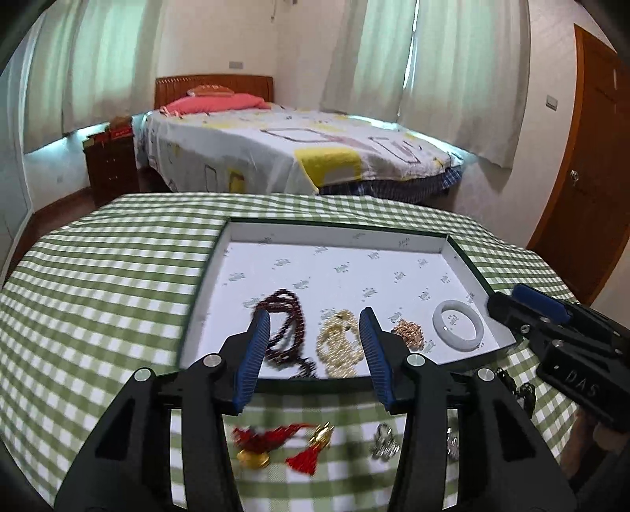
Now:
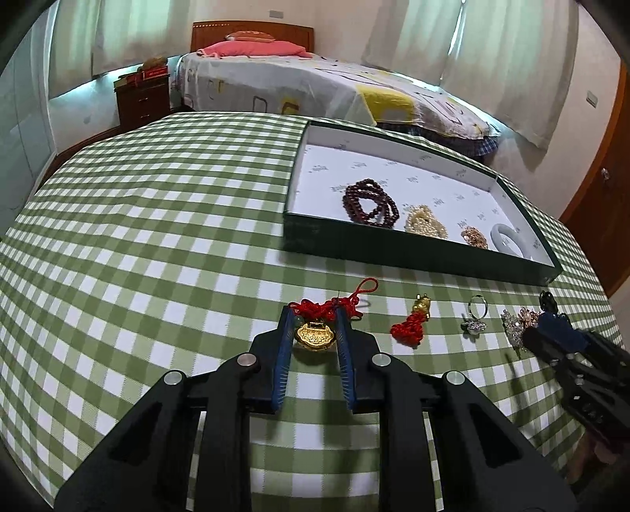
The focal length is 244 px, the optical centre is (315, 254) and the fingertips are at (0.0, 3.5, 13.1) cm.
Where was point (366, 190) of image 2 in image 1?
[279, 302]
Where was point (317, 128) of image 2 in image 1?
[238, 225]
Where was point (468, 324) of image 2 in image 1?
[376, 449]
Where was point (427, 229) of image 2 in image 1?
[339, 346]
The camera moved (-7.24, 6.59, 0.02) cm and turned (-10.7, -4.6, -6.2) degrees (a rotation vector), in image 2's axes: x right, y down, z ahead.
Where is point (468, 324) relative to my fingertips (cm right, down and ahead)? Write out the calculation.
Match in image 1: (376, 449)
Lens distortion: too large to triangulate
Estimated depth ≈ 14.9 cm
Right of the camera ≈ 11.4 cm
Down from the camera ≈ 5.2 cm
Offset = (right, down, depth) - fingertips = (11.4, 5.2, 14.9) - (0.0, 3.5, 13.1) = (11.4, 1.7, 1.8) cm
Would closing now pinch that exact spot? no
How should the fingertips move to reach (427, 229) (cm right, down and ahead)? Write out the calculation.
Match in image 1: (339, 346)
Lens distortion: too large to triangulate
Estimated depth ≈ 21.4 cm
Right of the camera ≈ 10.6 cm
Down from the camera ≈ -2.3 cm
Offset = (right, down, depth) - fingertips = (10.6, -2.3, 21.4) - (0.0, 3.5, 13.1) = (10.6, -5.8, 8.3) cm
Would closing now pinch that exact spot? no
